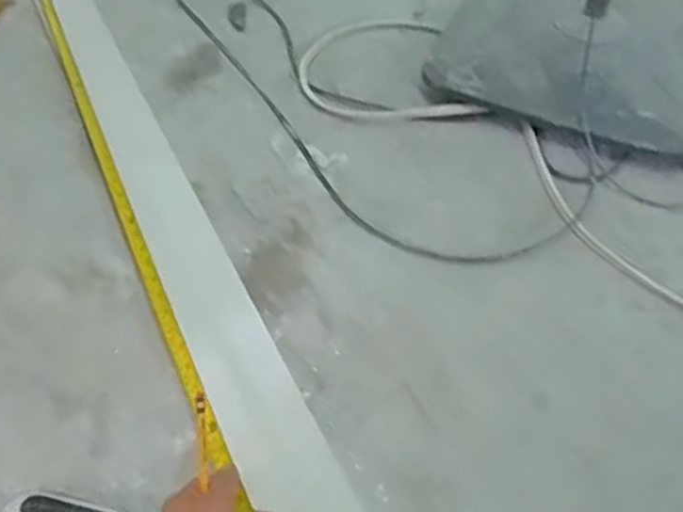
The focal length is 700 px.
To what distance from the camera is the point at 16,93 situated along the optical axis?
103.0 centimetres

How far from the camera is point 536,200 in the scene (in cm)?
85.7

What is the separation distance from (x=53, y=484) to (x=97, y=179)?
1.240ft

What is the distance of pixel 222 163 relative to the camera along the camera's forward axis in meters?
0.91

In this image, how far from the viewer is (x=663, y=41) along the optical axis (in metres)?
1.00

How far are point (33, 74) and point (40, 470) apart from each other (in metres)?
0.65

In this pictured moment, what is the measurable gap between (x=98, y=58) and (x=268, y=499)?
715 mm

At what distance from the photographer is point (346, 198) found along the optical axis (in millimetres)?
871

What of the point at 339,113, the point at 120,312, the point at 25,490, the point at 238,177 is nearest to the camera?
the point at 25,490

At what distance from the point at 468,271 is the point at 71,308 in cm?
44.7

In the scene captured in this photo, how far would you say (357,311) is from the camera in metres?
0.77

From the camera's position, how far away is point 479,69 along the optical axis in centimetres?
98.1

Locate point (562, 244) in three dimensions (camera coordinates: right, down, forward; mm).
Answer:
(257, -13, 815)

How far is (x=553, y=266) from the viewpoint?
0.79 meters

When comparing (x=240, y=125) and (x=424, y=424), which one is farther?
(x=240, y=125)

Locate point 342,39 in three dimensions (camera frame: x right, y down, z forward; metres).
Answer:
(0.001, -0.339, 1.105)

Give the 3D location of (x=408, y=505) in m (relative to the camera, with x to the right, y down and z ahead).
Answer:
(0.060, 0.225, 0.619)

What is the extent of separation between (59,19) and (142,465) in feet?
2.53

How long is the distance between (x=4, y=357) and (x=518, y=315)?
0.55 meters

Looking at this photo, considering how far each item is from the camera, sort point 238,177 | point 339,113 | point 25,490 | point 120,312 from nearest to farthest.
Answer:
point 25,490 → point 120,312 → point 238,177 → point 339,113

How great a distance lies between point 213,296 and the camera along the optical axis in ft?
2.51

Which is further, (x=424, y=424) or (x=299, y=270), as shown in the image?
(x=299, y=270)
